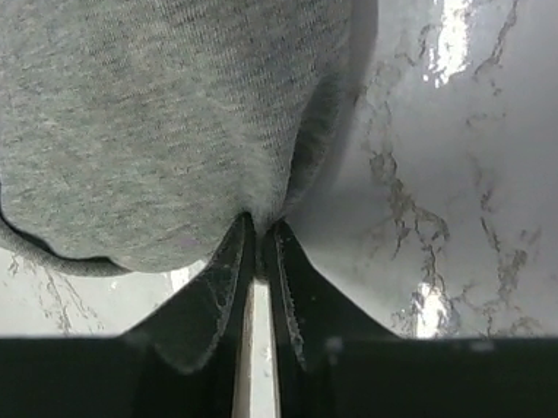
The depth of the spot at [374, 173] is 12.7 centimeters.
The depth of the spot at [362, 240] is 13.8 centimeters.
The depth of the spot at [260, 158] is 12.3 centimeters.
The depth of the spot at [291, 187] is 13.5 centimeters.
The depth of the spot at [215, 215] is 14.1 centimeters.
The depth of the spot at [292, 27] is 10.7 centimeters.
